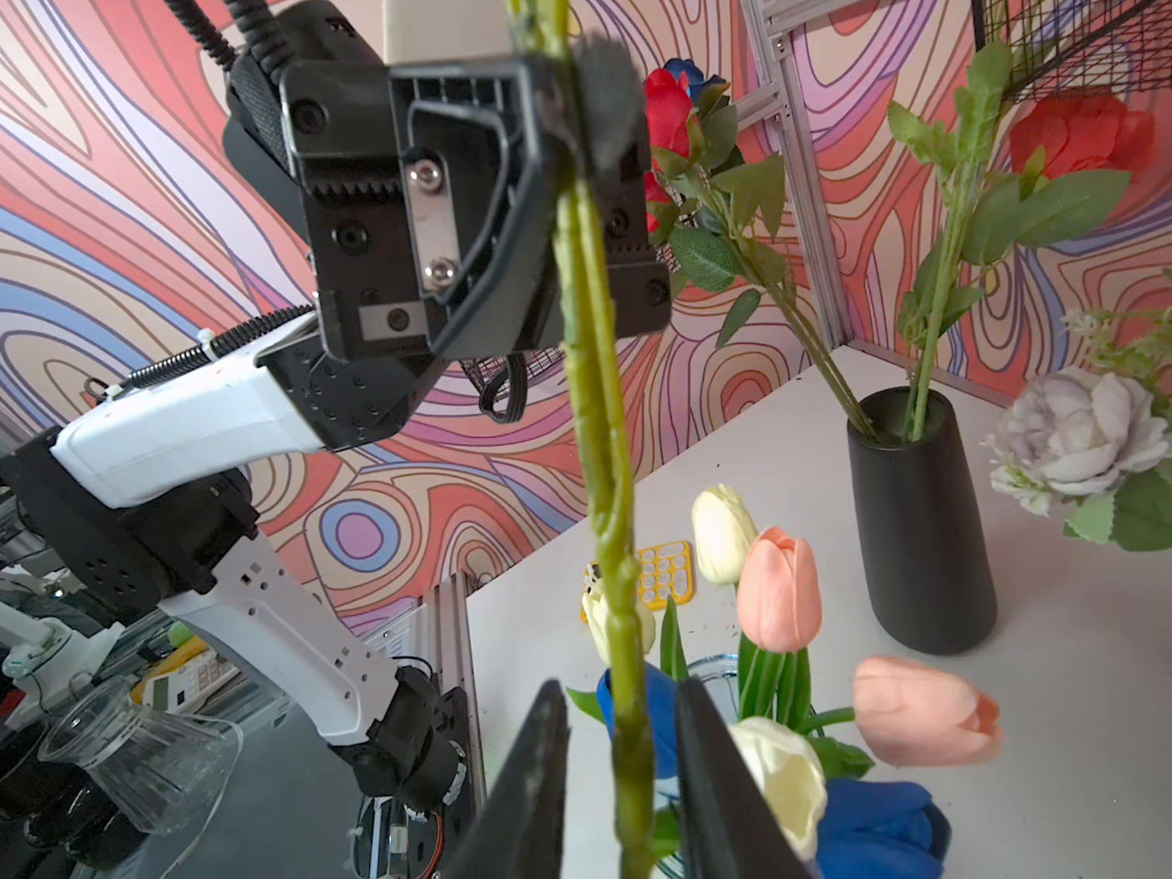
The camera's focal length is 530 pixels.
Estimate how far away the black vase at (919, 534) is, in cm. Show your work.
Actual span ≈ 22.7 cm
Edges: (890, 387), (944, 655)
Span in pixels = √((944 - 890)² + (655 - 387)²) = 273 px
Distance from the camera = focal length × actual span / span in pixels = 530 × 22.7 / 273 = 44.1 cm
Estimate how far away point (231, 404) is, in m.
0.281
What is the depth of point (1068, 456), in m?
0.225
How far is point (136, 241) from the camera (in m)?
0.566
